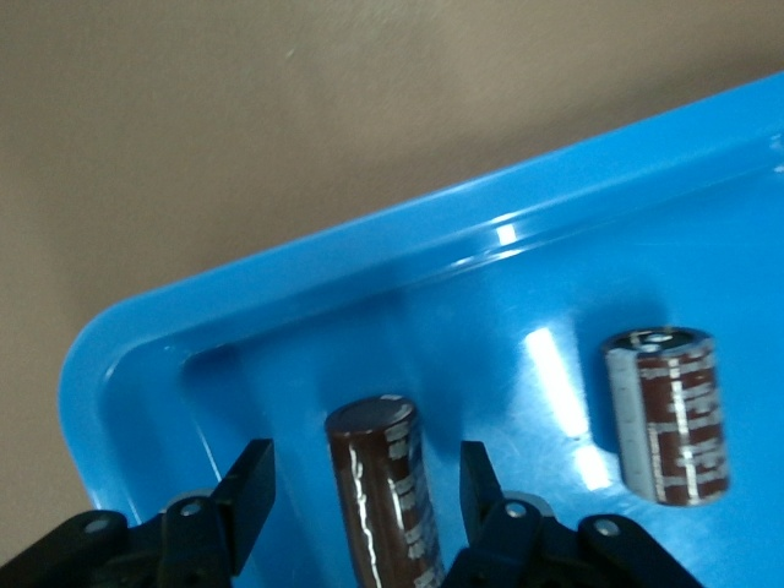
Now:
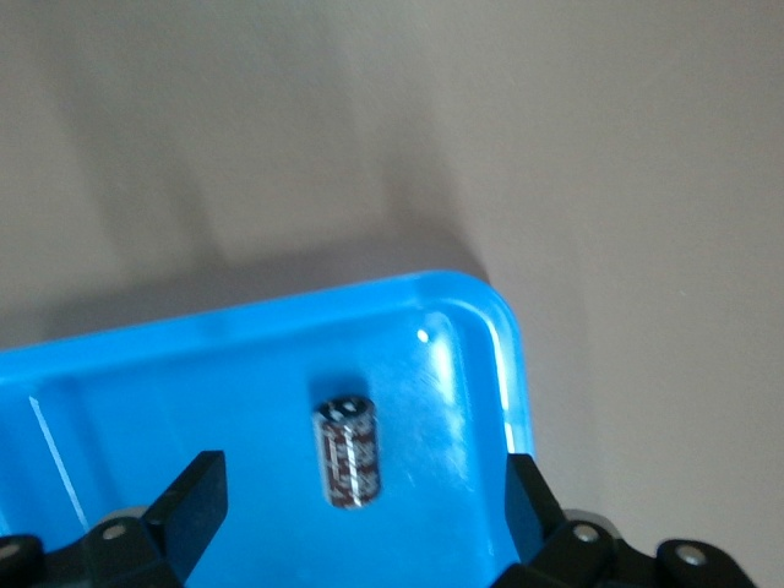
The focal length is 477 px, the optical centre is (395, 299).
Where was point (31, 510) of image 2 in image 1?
hidden
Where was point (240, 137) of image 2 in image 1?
out of view
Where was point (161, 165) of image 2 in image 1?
[340, 16]
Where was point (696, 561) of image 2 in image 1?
on the gripper
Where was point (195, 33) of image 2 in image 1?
out of view
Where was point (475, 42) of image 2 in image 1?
out of view
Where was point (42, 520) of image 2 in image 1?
hidden
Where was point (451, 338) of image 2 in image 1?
out of view
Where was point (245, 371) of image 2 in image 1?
[478, 309]
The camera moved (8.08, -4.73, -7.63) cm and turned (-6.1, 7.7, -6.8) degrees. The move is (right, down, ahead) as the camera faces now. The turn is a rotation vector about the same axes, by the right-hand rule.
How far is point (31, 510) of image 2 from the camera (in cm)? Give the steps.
In image 1: hidden, so can't triangulate
Depth: about 23.2 cm
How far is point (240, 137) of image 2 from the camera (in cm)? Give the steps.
In image 1: out of view, so can't triangulate
Depth: about 21.1 cm
